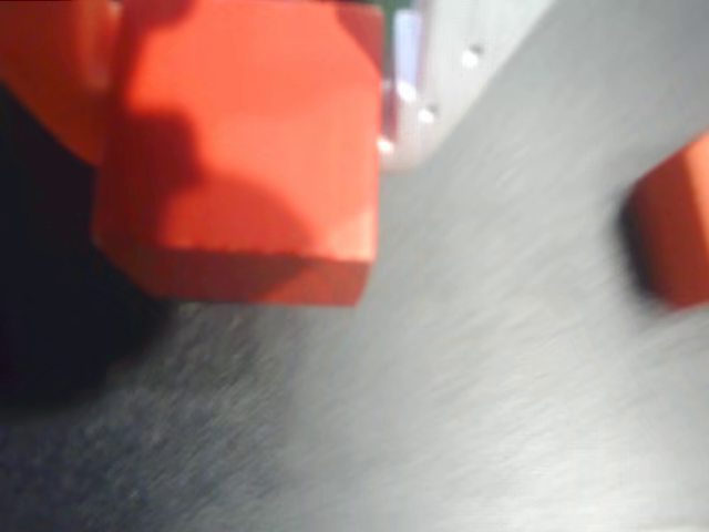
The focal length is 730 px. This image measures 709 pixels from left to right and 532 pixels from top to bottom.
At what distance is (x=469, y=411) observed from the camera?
15.9cm

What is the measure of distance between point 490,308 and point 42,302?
0.099 m

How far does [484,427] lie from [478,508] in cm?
1.8

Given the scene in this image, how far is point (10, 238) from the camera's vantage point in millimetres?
156

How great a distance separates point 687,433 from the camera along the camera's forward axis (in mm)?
161

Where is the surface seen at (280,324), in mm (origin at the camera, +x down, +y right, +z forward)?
(13, -22, 159)

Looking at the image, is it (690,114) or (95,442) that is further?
(690,114)

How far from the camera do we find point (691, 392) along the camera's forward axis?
16.3 cm

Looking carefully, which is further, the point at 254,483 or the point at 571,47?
the point at 571,47

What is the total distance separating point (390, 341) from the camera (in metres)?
0.161

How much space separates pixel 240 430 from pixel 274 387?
1.2cm

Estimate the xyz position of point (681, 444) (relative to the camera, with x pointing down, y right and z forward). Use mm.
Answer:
(42, 69, 161)

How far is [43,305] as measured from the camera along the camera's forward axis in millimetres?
155

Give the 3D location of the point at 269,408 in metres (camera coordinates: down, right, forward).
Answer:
(0.031, -0.024, 0.156)

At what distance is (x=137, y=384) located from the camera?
0.154m

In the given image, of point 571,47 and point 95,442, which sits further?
point 571,47

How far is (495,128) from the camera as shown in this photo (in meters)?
0.170

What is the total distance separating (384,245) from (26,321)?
81 millimetres

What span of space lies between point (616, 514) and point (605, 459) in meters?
0.012

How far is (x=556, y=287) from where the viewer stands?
0.165m

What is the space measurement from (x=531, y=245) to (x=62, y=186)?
0.352 feet
